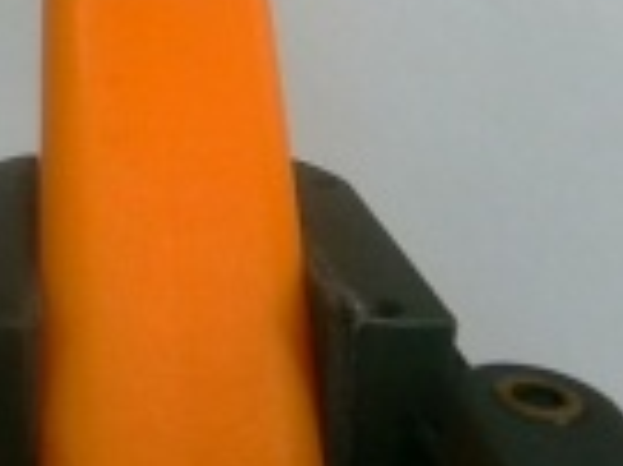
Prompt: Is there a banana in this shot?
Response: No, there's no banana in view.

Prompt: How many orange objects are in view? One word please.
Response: One

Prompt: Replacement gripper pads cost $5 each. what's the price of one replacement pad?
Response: $5 each

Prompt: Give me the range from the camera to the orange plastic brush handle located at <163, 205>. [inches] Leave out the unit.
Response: 3.5

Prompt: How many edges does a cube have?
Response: A cube has 12 edges.

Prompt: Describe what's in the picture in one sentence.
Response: A smooth orange object sits between the dark jaws of a gripper, against a plain pale grey background.

